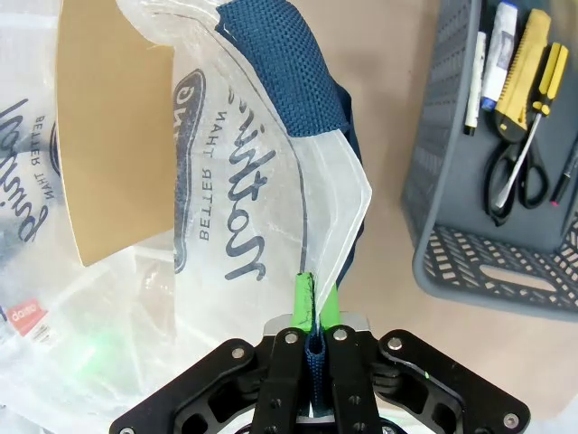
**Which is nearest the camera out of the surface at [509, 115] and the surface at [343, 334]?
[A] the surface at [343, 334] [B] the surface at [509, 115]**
[A]

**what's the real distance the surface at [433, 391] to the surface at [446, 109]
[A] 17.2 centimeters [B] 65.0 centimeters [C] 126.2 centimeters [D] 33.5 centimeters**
[A]

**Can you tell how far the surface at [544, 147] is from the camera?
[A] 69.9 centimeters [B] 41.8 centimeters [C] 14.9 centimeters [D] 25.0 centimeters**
[D]

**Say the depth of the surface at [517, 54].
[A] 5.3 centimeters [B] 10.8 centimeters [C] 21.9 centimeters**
[C]

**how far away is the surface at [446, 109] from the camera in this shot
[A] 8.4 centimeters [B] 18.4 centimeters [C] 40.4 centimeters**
[B]

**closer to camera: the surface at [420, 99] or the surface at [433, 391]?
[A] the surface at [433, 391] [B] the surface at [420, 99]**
[A]

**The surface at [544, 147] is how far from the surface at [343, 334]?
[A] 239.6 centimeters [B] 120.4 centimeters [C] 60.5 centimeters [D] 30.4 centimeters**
[D]

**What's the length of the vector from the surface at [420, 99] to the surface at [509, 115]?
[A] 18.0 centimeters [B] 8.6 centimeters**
[B]

